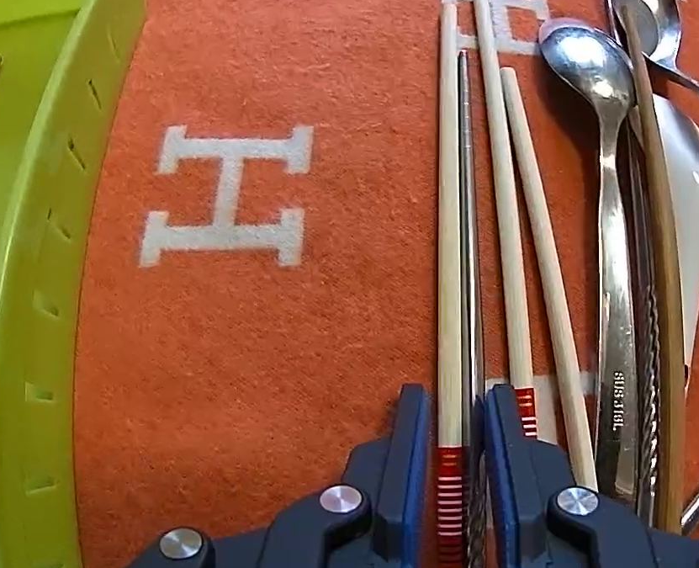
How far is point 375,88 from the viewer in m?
0.157

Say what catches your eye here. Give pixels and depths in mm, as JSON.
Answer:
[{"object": "striped chopstick", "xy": [448, 249], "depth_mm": 139}, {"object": "green tray", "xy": [111, 55], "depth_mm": 135}, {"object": "orange cloth", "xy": [279, 37], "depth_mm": 162}]

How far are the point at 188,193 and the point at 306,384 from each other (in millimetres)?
63

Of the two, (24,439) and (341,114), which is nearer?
(24,439)

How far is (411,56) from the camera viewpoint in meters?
0.163

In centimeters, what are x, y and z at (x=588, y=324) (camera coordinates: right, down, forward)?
(6.9, 1.2, 13.8)

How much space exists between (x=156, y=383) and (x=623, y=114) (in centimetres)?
16.2

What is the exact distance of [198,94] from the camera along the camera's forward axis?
0.153 m

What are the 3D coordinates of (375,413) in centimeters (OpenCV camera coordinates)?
(0.6, 3.2, 12.7)

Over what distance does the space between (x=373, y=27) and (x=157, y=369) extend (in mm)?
130

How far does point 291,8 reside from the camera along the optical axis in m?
0.166

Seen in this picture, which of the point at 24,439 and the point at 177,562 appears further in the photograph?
the point at 24,439

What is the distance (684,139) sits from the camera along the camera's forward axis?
142mm

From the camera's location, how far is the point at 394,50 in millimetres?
163

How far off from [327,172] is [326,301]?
0.124ft

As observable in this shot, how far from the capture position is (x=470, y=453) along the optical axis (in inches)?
4.73

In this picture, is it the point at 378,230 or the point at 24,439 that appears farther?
the point at 378,230

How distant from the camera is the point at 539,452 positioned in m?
0.091
